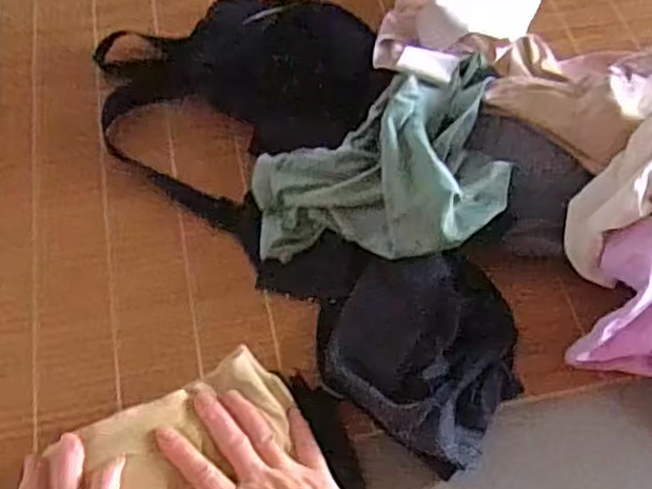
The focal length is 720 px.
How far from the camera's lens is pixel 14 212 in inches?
25.11

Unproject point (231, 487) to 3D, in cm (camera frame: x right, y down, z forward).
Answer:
(-5.9, 15.3, 44.9)

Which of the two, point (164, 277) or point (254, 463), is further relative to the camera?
point (164, 277)

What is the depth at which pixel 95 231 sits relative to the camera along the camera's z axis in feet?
2.059

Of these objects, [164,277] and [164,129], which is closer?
[164,277]

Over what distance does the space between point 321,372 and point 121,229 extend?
23.0 centimetres

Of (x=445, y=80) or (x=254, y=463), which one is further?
(x=445, y=80)

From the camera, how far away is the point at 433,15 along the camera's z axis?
66.3 centimetres

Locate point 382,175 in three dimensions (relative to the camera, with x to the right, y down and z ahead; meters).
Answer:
(0.045, -0.053, 0.563)

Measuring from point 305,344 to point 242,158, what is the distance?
0.199 metres

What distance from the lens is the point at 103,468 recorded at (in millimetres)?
451

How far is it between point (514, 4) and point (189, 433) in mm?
523

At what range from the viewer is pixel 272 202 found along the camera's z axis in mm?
598

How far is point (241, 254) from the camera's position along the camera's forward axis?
0.607 m

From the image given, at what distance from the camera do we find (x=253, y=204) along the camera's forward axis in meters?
0.628

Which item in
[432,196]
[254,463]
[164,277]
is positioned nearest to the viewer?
[254,463]

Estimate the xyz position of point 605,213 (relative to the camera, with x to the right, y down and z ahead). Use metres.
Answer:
(0.217, -0.024, 0.547)

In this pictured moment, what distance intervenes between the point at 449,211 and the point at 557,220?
0.338 feet

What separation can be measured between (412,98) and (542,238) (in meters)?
0.160

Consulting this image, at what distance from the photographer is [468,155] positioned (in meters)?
0.594

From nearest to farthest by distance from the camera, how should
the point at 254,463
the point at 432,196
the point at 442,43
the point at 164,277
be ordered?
1. the point at 254,463
2. the point at 432,196
3. the point at 164,277
4. the point at 442,43

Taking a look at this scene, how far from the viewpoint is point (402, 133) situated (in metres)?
0.582

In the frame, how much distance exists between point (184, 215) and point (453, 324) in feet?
0.856
